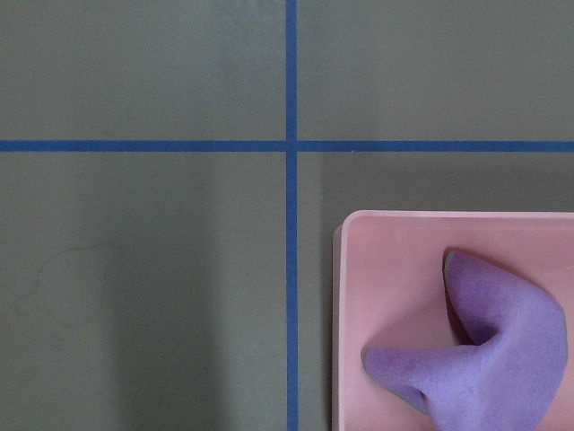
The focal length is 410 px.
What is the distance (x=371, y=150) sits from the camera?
38.7 cm

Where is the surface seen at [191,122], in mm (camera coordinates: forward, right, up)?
(382, -89, 84)

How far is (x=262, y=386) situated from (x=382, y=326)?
0.122 m

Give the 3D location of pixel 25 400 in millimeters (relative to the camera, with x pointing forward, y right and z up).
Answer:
(368, -234, -167)

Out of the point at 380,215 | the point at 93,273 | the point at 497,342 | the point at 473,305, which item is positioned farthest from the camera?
the point at 93,273

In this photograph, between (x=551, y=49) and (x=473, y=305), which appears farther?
(x=551, y=49)

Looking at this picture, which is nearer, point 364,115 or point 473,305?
point 473,305

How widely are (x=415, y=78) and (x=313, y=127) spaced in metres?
0.107

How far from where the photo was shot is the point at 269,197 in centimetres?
38.2

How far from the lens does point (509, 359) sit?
0.355 metres

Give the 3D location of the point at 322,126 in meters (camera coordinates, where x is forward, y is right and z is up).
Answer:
(0.386, 0.032, 0.082)

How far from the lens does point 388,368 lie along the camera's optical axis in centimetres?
34.2

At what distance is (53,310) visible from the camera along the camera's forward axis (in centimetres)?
37.1

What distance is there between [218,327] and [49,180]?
0.202 m

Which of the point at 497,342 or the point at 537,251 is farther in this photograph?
the point at 537,251

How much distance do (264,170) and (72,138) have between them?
0.177 metres

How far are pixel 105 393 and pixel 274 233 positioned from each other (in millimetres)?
209

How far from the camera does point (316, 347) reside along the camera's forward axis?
38.0 centimetres

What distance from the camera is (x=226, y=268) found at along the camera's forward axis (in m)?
0.379

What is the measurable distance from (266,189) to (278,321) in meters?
0.121

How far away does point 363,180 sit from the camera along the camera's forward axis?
0.386 metres

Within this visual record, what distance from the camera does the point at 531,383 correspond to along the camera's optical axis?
0.366 m

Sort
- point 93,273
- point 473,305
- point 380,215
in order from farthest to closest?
point 93,273
point 473,305
point 380,215
